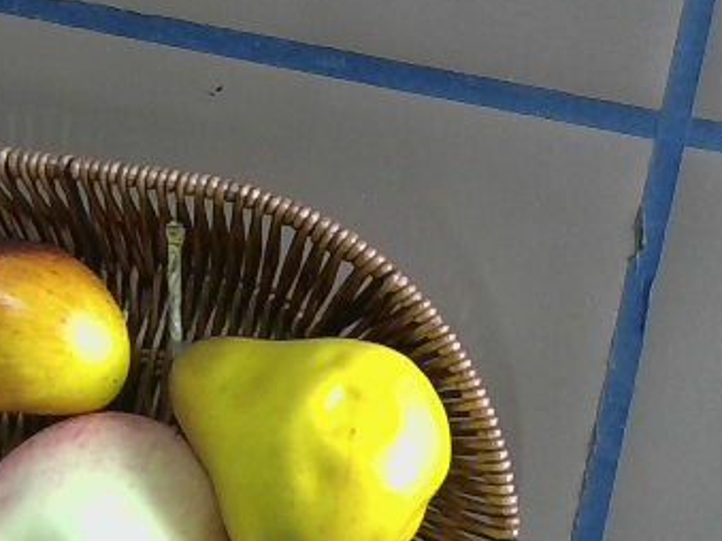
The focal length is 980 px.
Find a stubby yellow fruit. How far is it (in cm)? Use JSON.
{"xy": [320, 435], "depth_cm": 26.7}
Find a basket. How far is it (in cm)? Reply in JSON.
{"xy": [273, 269], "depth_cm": 33.2}
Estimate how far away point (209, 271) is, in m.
0.341
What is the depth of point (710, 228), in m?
0.337
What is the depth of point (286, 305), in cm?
34.0
